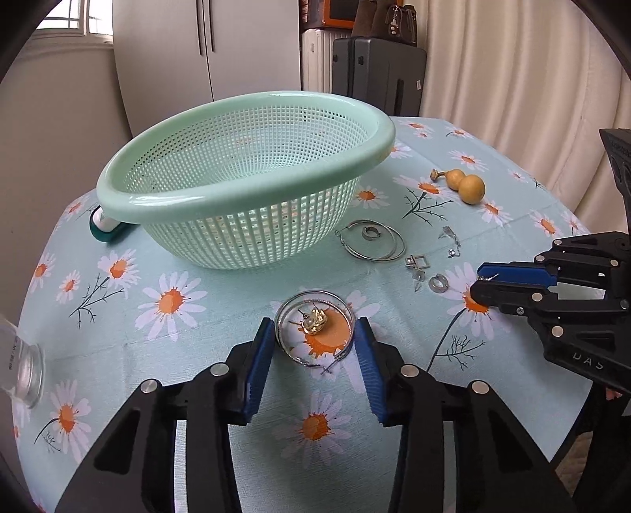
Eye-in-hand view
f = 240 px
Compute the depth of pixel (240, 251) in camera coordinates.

It's about 4.9 inches away.

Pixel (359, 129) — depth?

It's roughly 6.6 inches from the lens.

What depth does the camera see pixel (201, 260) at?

Maybe 5.1 inches.

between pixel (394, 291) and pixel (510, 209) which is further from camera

Pixel (510, 209) is farther.

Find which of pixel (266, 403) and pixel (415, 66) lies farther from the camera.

Farther: pixel (415, 66)

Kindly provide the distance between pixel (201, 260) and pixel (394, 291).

Estimated: 4.6 inches.

